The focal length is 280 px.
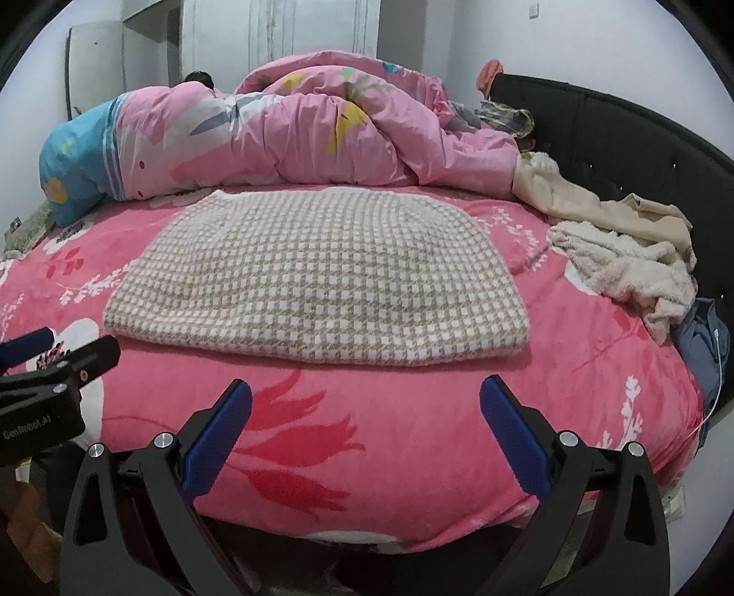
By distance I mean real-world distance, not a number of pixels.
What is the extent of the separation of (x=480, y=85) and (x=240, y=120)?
143.0cm

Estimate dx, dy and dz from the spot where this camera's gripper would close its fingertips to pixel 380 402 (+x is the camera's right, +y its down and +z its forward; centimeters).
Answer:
(1.3, 4.5, 10.4)

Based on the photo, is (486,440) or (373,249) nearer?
(486,440)

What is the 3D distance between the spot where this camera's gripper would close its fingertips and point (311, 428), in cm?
11.5

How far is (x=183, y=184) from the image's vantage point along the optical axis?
1.751 ft

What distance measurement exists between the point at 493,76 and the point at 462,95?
741 millimetres

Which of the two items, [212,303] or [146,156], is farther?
[146,156]

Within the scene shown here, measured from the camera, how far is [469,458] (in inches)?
7.77

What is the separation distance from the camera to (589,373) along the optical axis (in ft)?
0.783

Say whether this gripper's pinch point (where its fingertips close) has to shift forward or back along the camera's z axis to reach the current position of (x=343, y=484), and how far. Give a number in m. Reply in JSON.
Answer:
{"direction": "forward", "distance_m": 0.058}

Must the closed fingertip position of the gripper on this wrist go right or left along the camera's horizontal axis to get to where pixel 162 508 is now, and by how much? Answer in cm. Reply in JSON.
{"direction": "left", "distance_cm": 4.8}

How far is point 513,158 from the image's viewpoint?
547 millimetres

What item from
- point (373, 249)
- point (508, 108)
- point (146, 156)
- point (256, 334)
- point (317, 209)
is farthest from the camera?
point (508, 108)

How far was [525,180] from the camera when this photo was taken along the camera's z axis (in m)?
0.514

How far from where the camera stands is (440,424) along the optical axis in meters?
0.218

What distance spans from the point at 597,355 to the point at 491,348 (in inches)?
6.44

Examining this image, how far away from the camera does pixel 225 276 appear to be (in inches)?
11.13

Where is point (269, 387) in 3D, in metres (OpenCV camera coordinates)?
(-0.084, 0.073, 0.238)

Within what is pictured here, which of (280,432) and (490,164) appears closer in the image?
(280,432)

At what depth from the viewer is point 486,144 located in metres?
0.590

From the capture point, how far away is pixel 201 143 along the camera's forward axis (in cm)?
45.2

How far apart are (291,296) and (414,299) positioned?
0.388 ft

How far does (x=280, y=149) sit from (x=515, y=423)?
1.966 feet

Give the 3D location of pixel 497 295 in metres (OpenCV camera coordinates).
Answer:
(0.140, -0.011, 0.275)

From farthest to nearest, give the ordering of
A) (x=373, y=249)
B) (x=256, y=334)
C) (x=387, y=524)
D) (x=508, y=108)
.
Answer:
(x=508, y=108) > (x=373, y=249) > (x=256, y=334) > (x=387, y=524)

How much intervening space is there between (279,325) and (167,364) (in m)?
0.133

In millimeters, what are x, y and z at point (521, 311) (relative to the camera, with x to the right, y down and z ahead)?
(157, 6, 254)
